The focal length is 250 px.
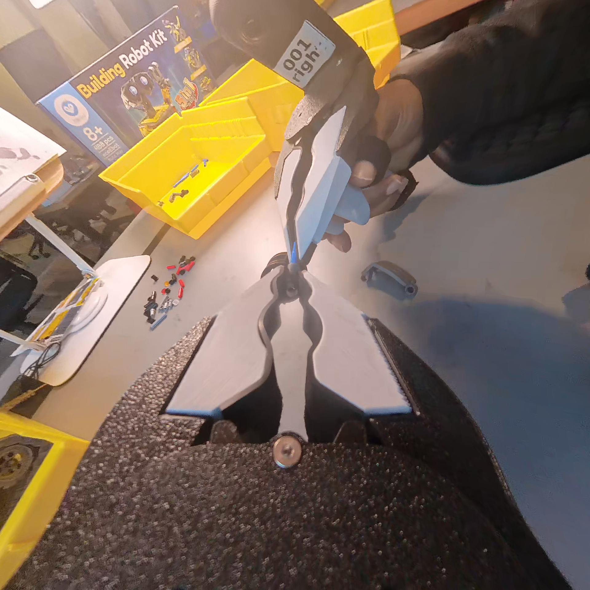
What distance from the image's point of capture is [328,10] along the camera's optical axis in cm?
68.8

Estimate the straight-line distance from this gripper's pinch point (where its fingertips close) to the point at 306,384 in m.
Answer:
0.09

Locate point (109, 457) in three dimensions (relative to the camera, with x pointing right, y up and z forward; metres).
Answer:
(-0.041, -0.036, 0.054)

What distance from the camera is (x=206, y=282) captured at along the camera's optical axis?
0.33 metres

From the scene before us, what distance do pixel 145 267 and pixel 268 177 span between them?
25.7 cm

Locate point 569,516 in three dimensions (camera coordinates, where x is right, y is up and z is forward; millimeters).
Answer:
(125, -101, 113)

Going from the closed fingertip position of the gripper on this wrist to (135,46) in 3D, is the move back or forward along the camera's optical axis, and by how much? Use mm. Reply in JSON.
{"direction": "forward", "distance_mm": 314}

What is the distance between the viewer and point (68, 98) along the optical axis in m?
0.44

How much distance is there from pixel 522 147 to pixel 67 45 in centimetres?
72.7

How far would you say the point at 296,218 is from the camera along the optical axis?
151mm

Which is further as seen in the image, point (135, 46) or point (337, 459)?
point (135, 46)

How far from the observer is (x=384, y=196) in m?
0.21

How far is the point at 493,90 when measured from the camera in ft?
0.68

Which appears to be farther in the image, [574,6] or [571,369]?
[574,6]

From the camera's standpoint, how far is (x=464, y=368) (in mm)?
161

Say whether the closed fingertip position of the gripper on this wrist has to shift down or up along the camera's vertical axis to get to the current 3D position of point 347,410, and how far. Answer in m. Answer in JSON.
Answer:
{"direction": "down", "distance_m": 0.045}

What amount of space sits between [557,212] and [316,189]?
19.6 centimetres

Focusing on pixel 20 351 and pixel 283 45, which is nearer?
pixel 283 45

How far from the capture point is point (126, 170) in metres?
0.51

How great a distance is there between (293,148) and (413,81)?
0.11m

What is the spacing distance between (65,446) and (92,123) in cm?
56.4

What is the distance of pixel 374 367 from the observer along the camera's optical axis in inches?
2.98

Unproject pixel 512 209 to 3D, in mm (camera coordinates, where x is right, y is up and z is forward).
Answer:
(183, 72, 209)

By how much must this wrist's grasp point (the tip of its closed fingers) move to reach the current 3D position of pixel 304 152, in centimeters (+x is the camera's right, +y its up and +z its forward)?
(0.7, 8.9, 2.8)

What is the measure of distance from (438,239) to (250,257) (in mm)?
210

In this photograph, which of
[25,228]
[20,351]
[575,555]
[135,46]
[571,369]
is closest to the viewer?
[575,555]

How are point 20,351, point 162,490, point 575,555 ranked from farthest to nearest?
point 20,351, point 575,555, point 162,490
